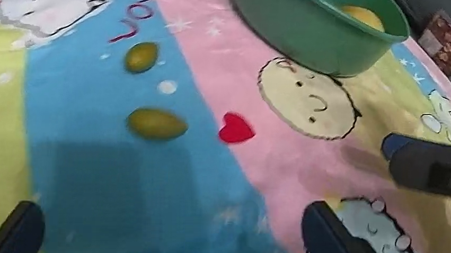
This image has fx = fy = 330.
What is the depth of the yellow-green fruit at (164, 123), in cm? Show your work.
Physical size ≈ 3.4 cm
Opposite edges: (127, 123), (186, 123)
Size in pixels = 186 - 127 = 59 px
Distance from the camera = focal length × physical size / size in pixels = 330 × 3.4 / 59 = 19.0 cm
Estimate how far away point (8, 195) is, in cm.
14.5
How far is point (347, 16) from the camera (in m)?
0.224
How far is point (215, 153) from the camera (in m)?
0.196
